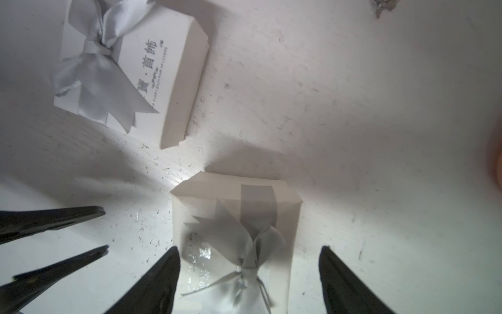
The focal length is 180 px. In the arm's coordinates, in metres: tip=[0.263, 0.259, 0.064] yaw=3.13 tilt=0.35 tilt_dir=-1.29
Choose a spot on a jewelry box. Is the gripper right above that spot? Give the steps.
Jewelry box: at (236, 201)
Spot straight below the gripper: (250, 255)
Gap right in the picture ≈ -0.008 m
Gap up in the picture ≈ 0.027 m
Picture right, in the arm's axes = (cos(yaw), sin(yaw)) = (cos(3.13), sin(3.13)) = (-1.000, 0.012)
Picture up, in the arm's axes = (-sin(yaw), cos(yaw)) = (-0.012, -1.000)
Move = gap right × picture right + gap up × picture up = -0.008 × (-1.000, 0.012) + 0.027 × (-0.012, -1.000) = (0.008, -0.027) m
Goal = tip + move = (0.263, 0.259) + (0.008, -0.027) = (0.271, 0.232) m
Distance to move = √(0.008² + (-0.027)²) = 0.028 m
Lined up (within 0.02 m)? 0.028 ≥ 0.02, so no
